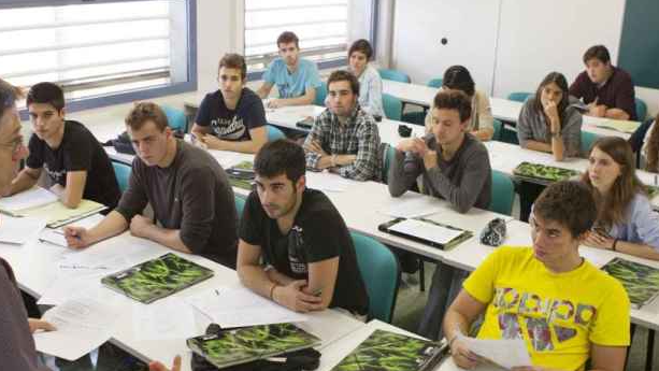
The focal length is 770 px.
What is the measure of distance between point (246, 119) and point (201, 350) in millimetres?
3108

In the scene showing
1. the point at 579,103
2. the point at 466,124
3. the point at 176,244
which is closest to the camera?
the point at 176,244

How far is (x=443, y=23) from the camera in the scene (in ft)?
27.8

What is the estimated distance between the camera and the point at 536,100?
5.41 metres

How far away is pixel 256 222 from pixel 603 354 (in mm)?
1341

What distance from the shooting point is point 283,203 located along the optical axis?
281 cm

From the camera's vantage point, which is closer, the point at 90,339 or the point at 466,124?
the point at 90,339

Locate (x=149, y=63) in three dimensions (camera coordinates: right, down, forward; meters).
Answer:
(-1.58, -1.07, 6.71)

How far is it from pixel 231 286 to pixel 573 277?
1.28 meters

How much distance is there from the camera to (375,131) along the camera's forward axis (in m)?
4.78

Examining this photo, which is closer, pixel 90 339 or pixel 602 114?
pixel 90 339

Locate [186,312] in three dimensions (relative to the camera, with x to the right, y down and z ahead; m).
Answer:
(-0.52, 0.46, 2.78)

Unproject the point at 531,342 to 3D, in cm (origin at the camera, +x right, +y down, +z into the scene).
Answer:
(67, 52, 254)

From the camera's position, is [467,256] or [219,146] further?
[219,146]

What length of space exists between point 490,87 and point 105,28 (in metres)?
4.10

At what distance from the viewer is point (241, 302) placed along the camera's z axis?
9.24 ft

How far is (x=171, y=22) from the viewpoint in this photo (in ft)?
22.1

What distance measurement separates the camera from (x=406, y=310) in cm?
454

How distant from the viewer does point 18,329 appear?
1.58 meters

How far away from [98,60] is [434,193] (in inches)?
133

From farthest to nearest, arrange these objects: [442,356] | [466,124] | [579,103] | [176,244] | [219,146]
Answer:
[579,103], [219,146], [466,124], [176,244], [442,356]

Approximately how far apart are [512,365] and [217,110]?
11.6 ft

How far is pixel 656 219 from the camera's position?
3.51 metres
